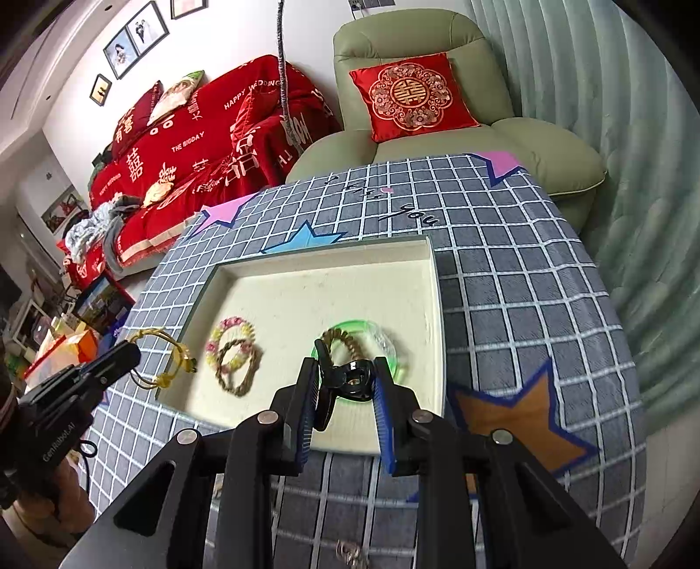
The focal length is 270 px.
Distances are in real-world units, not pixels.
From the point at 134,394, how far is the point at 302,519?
1.030 feet

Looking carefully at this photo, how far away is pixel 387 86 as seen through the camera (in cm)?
77.1

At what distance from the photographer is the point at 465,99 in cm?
75.9

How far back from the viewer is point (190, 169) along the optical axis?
143.1 centimetres

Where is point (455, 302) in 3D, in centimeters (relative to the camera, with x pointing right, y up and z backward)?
(11.1, -0.3, -25.1)

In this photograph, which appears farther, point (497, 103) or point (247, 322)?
point (497, 103)

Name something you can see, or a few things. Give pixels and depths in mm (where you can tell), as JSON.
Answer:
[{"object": "black hair clip", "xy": [345, 381], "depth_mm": 117}, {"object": "brown braided bracelet", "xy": [238, 372]}, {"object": "shallow cream tray", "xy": [433, 280], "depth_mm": 251}, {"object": "green bangle", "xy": [389, 348]}, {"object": "yellow cord bracelet", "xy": [168, 359]}]

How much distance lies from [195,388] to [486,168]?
0.559 meters

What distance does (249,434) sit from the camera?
6.5 centimetres

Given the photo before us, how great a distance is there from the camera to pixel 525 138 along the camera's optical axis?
22.84 inches

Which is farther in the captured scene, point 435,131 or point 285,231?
point 435,131

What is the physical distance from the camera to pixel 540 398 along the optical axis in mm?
168

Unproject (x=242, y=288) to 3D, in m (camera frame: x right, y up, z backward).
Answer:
(-0.139, 0.015, -0.355)

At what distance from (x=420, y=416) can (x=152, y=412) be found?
1.176 feet

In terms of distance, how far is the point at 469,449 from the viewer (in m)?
0.062

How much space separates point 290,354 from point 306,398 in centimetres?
18.7

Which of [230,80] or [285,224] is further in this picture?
[230,80]

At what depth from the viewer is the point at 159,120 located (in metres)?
1.220
